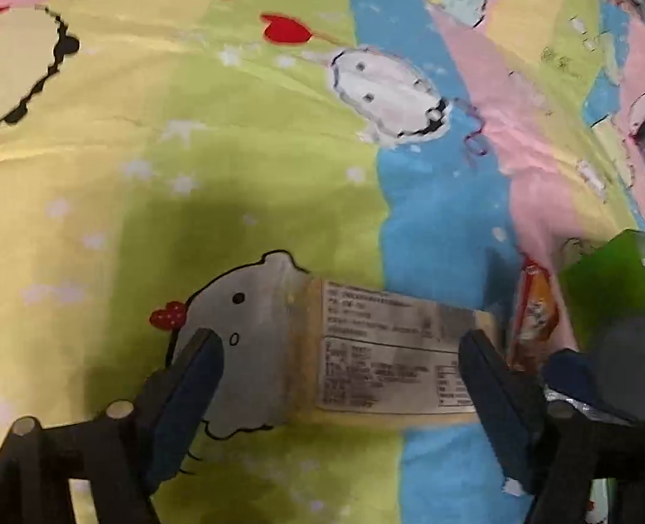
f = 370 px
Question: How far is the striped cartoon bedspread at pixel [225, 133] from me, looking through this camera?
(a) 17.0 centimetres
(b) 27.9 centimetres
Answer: (a)

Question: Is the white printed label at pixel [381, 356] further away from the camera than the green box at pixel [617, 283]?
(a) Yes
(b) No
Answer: (b)

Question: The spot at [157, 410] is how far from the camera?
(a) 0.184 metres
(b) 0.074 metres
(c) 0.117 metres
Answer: (b)

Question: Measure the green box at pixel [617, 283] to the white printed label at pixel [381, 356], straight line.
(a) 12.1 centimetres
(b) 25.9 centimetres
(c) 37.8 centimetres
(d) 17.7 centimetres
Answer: (d)

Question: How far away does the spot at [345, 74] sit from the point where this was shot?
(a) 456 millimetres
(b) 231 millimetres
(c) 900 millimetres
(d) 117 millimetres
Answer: (b)

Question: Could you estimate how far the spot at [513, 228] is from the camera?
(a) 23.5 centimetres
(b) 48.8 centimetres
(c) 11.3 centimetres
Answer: (a)

